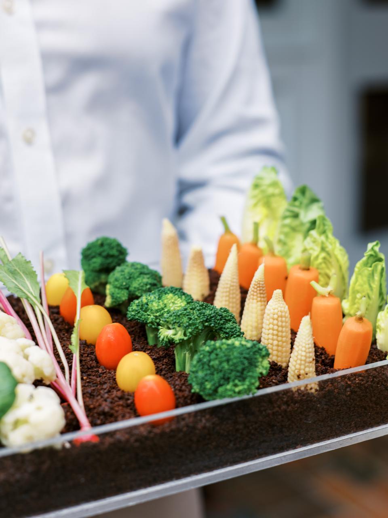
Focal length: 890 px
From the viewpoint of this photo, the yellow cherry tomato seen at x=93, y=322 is 669 millimeters away.
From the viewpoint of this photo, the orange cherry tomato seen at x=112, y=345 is 630 millimeters away.
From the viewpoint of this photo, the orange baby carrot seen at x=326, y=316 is 647 millimeters away.
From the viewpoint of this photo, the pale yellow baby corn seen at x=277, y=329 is 622 millimeters away.
